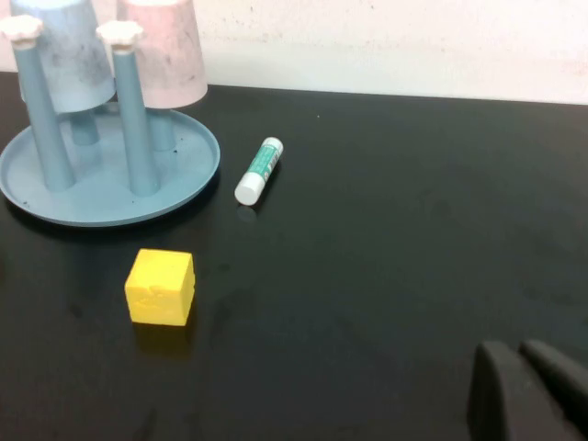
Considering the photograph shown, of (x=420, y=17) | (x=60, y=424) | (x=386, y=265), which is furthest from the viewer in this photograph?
(x=420, y=17)

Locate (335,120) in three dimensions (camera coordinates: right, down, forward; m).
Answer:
(0.050, -0.110, 0.567)

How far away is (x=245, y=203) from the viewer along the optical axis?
17.76 inches

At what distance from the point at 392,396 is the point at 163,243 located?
19.5cm

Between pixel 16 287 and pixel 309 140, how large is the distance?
0.942 ft

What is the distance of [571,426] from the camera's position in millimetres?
84

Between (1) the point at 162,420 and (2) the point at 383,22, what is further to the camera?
(2) the point at 383,22

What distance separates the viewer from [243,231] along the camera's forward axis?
0.42 m

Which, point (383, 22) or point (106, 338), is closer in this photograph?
point (106, 338)

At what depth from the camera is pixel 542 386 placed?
94 mm

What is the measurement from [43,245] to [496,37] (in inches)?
19.64

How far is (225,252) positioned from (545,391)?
0.33 metres

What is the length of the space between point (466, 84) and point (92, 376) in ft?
1.68

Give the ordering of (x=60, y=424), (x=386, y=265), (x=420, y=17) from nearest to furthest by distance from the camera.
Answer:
(x=60, y=424) < (x=386, y=265) < (x=420, y=17)

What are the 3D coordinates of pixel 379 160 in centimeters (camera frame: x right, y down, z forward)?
(8.6, -6.3, 51.5)

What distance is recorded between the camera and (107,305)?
35.9 centimetres

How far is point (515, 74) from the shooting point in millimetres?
628

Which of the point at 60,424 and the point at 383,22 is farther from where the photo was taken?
the point at 383,22

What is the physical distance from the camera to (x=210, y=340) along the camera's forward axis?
343 millimetres

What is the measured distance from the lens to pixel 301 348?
0.34 m

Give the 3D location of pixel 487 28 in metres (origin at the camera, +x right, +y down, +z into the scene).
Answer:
(0.214, -0.214, 0.598)

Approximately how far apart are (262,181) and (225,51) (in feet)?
0.81

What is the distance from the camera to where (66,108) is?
412mm
